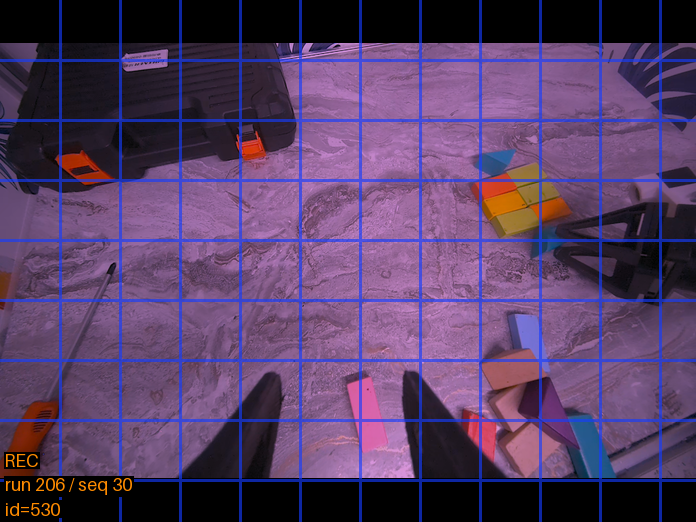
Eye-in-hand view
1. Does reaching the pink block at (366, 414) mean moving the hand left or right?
right
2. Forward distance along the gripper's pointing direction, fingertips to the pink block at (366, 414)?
9.6 centimeters
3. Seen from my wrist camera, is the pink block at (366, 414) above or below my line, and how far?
17.8 centimeters down
